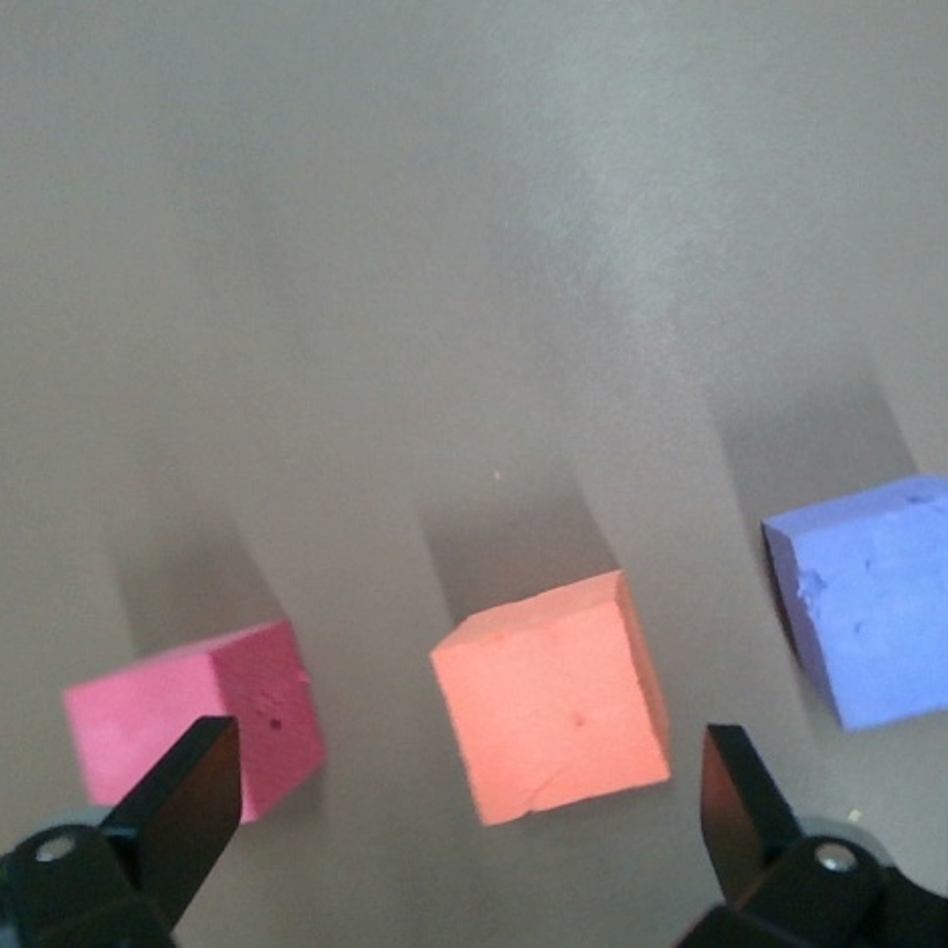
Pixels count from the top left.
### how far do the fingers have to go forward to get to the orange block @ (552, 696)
8.4 centimeters.

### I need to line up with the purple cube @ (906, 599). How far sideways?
12.4 centimeters to the right.

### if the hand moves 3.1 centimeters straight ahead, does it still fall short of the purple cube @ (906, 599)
Yes.

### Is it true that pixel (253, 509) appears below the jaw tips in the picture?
No.

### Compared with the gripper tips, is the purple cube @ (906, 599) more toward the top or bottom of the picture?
Top.

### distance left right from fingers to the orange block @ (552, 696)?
2.0 centimeters to the right.

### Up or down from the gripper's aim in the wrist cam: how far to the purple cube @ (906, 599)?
1.9 centimeters up.

